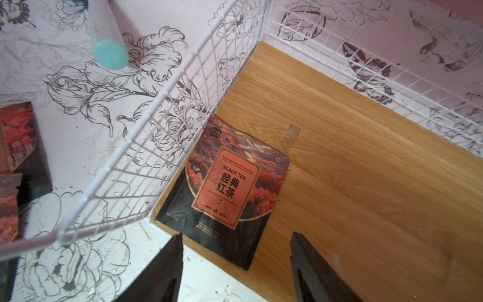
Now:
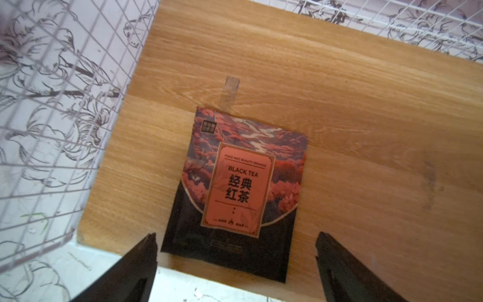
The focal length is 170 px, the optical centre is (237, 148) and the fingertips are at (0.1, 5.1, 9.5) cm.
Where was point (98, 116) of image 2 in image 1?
[185, 122]
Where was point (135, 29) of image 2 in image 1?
[226, 65]
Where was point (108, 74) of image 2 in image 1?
[200, 93]
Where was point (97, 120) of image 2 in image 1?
[184, 125]
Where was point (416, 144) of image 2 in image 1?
[439, 223]
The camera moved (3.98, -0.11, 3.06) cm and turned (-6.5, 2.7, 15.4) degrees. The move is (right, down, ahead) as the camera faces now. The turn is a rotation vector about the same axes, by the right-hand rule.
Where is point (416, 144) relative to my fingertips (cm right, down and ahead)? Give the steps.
In image 1: (439, 223)
Lens distortion: small
With the camera's turn undone = (439, 223) rotated by (6.5, -2.7, -15.4) degrees = (425, 148)
Disparity in x = 425 - 416 = 9 px, too small to triangulate
Depth ≈ 12.2 cm
Right of the camera = (x - centre x) * depth / focal length = (416 - 237) * 12.2 / 170 = 12.8 cm
Down from the camera = (y - centre y) * depth / focal length = (144 - 148) * 12.2 / 170 = -0.3 cm
From the fingertips = (right, down, depth) - fingertips = (12.8, -0.3, 12.2) - (0.1, 5.1, 9.5) = (12.7, -5.4, 2.7) cm
If I closed now, would that point be between the fingertips? no
